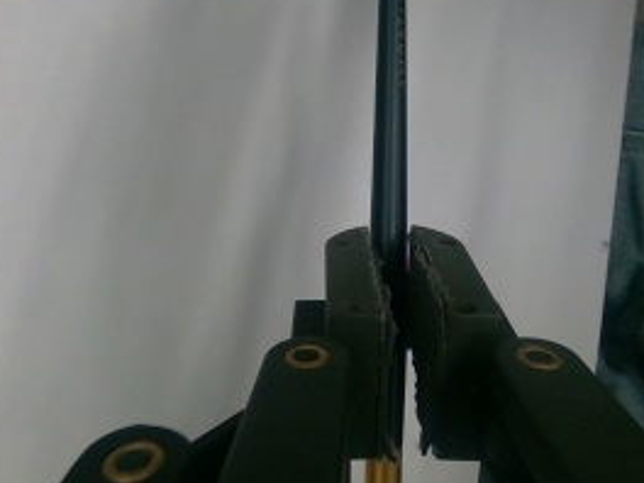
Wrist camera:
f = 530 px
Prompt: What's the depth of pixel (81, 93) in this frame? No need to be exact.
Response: Roughly 21 cm from the viewpoint.

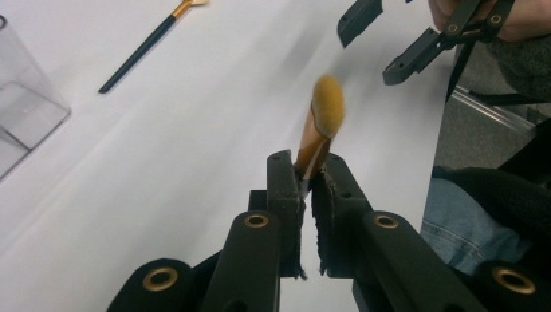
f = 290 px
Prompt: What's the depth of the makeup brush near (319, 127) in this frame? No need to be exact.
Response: Roughly 7 cm from the viewpoint.

